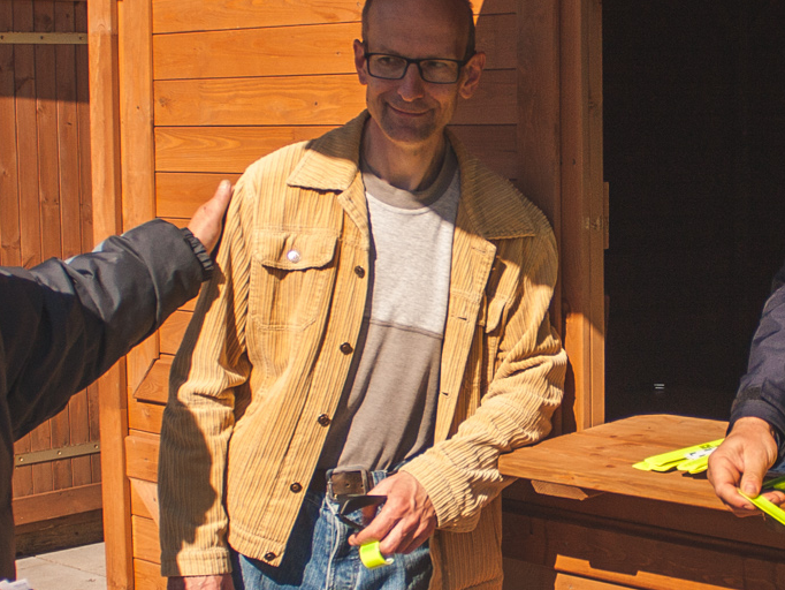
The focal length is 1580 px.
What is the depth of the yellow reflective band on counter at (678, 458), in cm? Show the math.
Edges: (633, 464), (722, 442)
True size ≈ 19.3 cm
Apparent size = √((722 − 633)² + (464 − 442)²) = 92 px
Distance from the camera = focal length × true size ÷ apparent size = 1580 × 19.3 ÷ 92 = 331.5 cm
